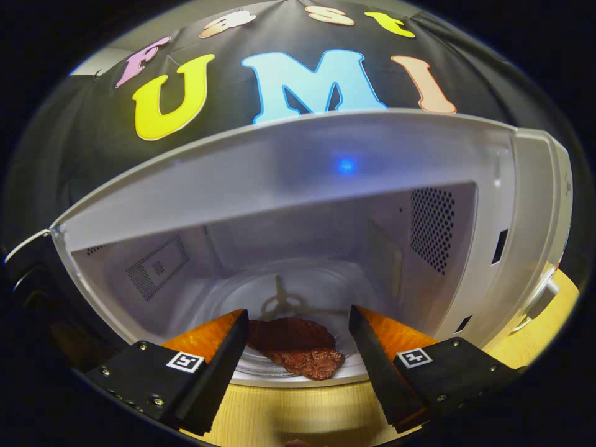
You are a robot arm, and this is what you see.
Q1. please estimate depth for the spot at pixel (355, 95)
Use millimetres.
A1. 408 millimetres

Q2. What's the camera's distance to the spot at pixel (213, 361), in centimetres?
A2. 6.9 centimetres

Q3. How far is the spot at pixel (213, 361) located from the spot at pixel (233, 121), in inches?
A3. 20.8 inches

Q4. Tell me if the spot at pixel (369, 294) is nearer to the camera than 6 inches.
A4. no

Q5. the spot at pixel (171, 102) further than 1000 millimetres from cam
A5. no

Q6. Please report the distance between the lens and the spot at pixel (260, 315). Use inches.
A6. 9.0 inches

